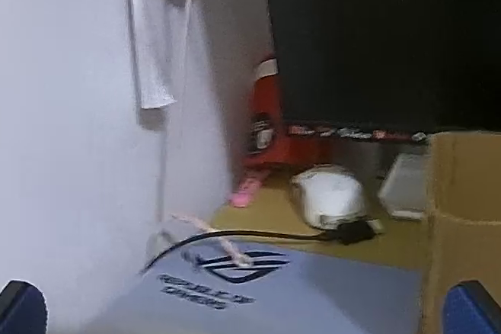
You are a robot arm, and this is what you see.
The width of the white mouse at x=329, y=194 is 2.5 inches.
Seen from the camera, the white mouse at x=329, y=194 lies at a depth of 17.4 inches.
